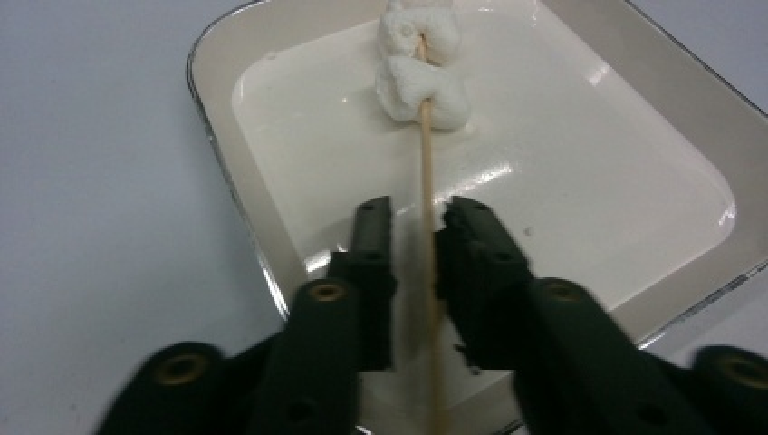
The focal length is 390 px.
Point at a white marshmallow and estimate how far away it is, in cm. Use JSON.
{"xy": [430, 22], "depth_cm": 12.6}
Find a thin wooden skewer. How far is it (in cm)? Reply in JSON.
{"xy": [435, 394], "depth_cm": 9.8}
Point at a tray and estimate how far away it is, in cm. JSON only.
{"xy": [609, 151], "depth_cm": 13.3}
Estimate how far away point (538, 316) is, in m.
0.062
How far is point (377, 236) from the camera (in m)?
0.080
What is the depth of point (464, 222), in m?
0.087
